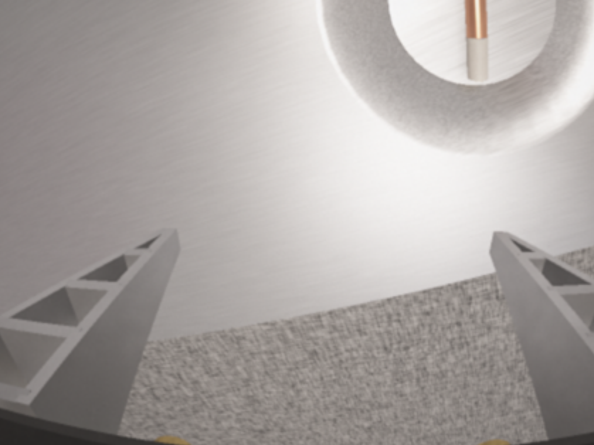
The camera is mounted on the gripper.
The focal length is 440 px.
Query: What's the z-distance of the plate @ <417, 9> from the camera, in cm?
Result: 18.1 cm.
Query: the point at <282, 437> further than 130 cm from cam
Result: Yes
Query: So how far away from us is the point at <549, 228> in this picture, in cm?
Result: 23.8 cm, roughly.
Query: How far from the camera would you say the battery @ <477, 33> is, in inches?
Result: Roughly 6.8 in.
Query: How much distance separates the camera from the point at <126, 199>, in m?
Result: Close to 0.258 m.
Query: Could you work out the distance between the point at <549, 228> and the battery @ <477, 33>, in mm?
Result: About 132 mm.
